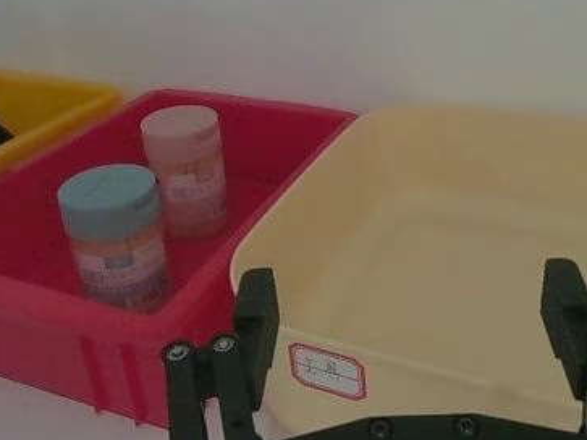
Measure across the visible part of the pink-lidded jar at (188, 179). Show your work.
Actual size ≈ 8.7 cm
Edges: (176, 107), (198, 235)
Size in the image = √((198 − 176)² + (235 − 107)²) = 130 px
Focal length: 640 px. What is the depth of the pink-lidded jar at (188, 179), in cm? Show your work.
Distance = focal length × actual size ÷ size in the image = 640 × 8.7 ÷ 130 = 42.8 cm
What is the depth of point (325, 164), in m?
0.38
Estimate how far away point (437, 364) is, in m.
0.34
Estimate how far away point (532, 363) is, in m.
0.34
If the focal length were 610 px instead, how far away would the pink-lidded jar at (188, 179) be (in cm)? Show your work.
Distance = focal length × actual size ÷ size in the image = 610 × 8.7 ÷ 130 = 40.8 cm
